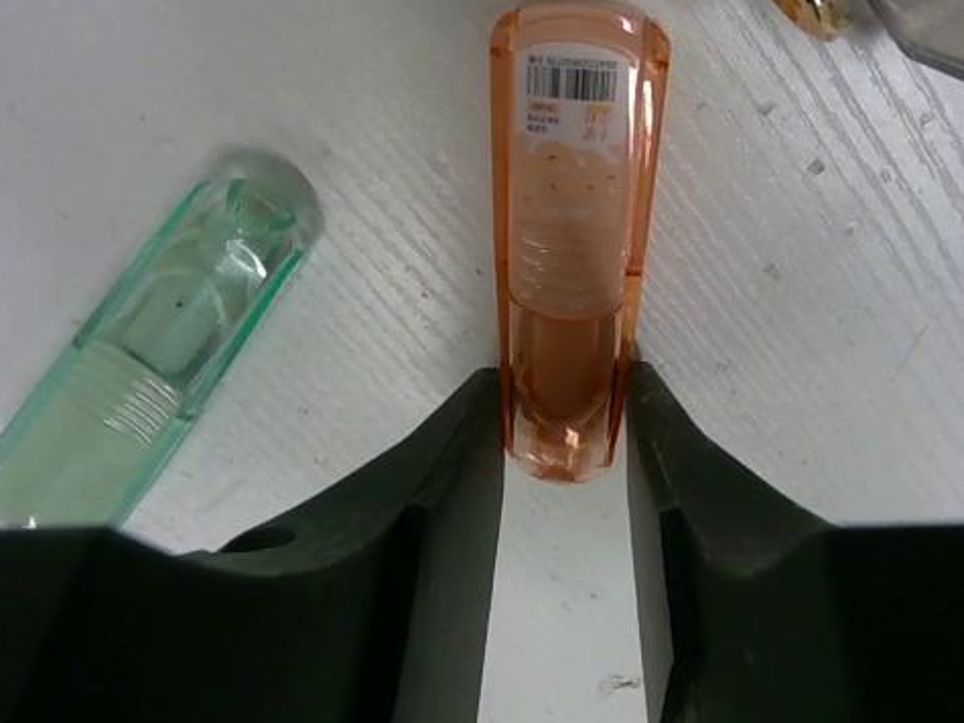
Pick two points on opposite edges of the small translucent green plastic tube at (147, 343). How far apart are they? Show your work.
Physical size: about 2.5 cm
Opposite edges: (97, 307), (210, 390)
Apparent size = sqrt((210 - 97)^2 + (390 - 307)^2) = 140 px
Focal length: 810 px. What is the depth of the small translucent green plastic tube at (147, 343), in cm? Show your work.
Distance from the camera = focal length * physical size / apparent size = 810 * 2.5 / 140 = 14.5 cm
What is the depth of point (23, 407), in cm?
14.8
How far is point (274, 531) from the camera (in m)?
0.077
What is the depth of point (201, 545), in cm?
16.7
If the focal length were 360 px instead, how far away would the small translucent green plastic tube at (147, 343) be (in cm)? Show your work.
Distance from the camera = focal length * physical size / apparent size = 360 * 2.5 / 140 = 6.4 cm
